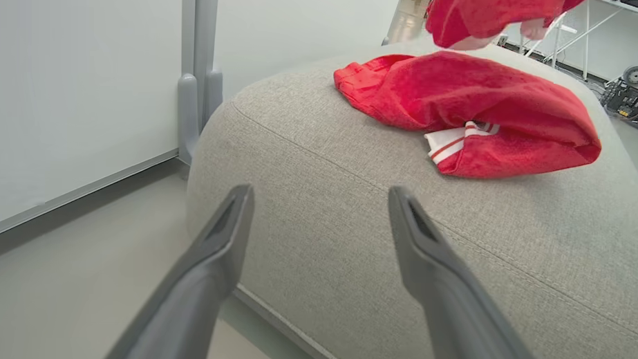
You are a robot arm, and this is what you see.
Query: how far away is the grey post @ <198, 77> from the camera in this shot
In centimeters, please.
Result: About 64.7 centimeters.
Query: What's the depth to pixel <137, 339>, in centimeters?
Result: About 5.9 centimeters.
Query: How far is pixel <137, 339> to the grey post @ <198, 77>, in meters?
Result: About 0.661 meters.
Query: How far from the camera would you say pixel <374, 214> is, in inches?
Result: About 12.1 inches.
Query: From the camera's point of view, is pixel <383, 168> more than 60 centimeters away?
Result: No.
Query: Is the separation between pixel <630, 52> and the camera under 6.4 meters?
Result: Yes.
